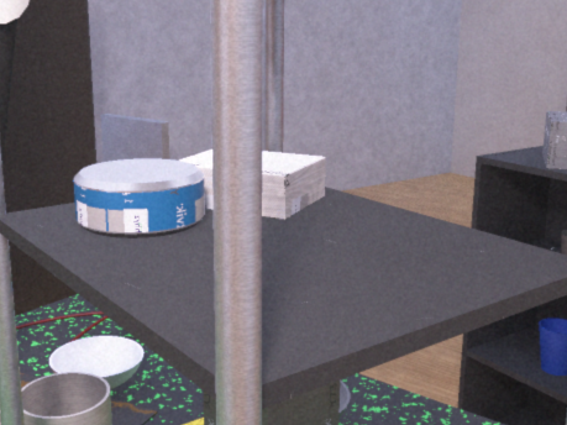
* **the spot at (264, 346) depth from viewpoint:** 12 inches
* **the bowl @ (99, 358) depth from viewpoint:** 38 inches
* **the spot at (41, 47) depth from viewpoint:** 88 inches
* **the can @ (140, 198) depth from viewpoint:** 17 inches
